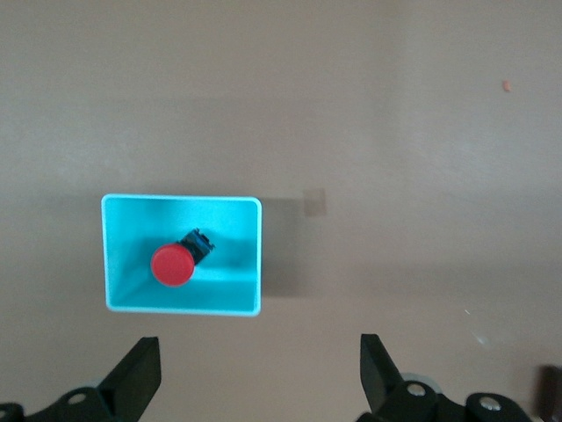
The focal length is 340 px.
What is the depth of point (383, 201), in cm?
36.4
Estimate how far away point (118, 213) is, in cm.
31.8
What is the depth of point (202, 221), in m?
0.372
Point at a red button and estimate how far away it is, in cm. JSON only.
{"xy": [172, 264], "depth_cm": 29.7}
